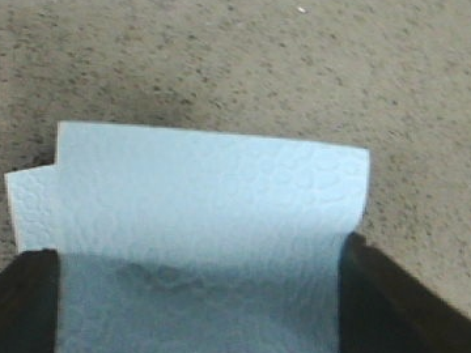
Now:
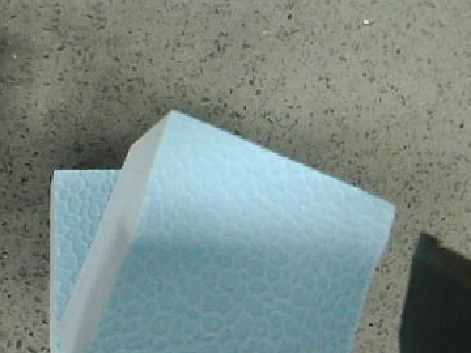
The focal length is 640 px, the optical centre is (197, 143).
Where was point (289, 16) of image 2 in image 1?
[230, 7]
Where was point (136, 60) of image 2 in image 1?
[89, 55]
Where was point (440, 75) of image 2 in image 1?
[372, 56]
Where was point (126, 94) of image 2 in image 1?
[81, 87]
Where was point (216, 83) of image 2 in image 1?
[166, 72]
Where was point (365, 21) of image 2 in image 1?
[301, 9]
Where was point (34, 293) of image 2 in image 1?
hidden
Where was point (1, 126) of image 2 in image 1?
out of view
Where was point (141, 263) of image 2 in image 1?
moved
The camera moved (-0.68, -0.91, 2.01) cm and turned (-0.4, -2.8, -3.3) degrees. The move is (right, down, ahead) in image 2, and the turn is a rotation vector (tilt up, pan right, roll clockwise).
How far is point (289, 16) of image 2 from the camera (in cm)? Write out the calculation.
Same point in image 1: (230, 7)
Lens distortion: small
Without the rotation = (230, 7) rotated by (0.4, 2.8, 3.3) degrees = (269, 5)
Parallax in x = 269 − 289 = -20 px
Pixels from centre = 269 − 197 = 72 px
Depth = (focal length × move right − pixels from centre × move ahead) / parallax = (640 × (-0.68) − 72 × 2.01) / (-20) = (-435.2 − 144.72) / (-20) = -579.92 / (-20) = 29.0 cm
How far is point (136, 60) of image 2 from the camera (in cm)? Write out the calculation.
Same point in image 1: (89, 55)
Lens distortion: small
Without the rotation = (89, 55) rotated by (0.4, 2.8, 3.3) degrees = (126, 46)
Parallax in y = 46 − 60 = -14 px
Pixels from centre = 46 − 143 = -97 px
Depth = (focal length × move down − pixels from centre × move ahead) / parallax = (640 × (-0.91) − (-97) × 2.01) / (-14) = (-582.4 − (-194.97)) / (-14) = -387.43 / (-14) = 27.7 cm
